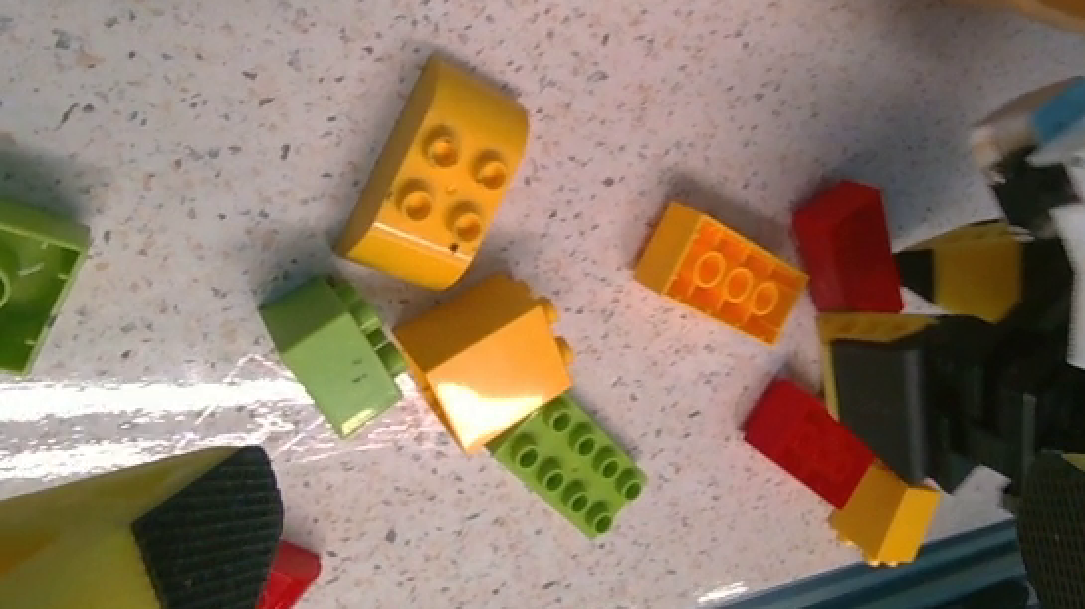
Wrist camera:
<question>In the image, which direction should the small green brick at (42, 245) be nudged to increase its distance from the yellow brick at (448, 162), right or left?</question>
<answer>Left</answer>
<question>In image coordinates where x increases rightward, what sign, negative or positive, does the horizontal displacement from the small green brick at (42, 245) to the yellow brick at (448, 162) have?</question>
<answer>Positive</answer>
